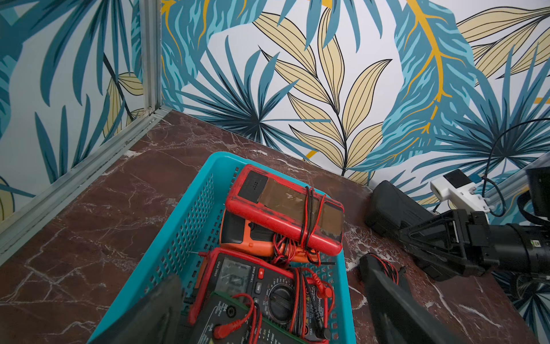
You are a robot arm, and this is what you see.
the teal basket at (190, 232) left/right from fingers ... 13.1 cm left.
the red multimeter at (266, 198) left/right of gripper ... Left.
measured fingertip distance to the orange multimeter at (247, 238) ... 21.4 cm.
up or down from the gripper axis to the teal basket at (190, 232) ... Down.
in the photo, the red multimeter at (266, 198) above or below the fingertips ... Above.
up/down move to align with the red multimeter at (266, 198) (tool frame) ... 8.3 cm down.
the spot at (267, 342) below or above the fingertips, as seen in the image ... Below.
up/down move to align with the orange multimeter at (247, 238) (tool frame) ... 13.5 cm down.
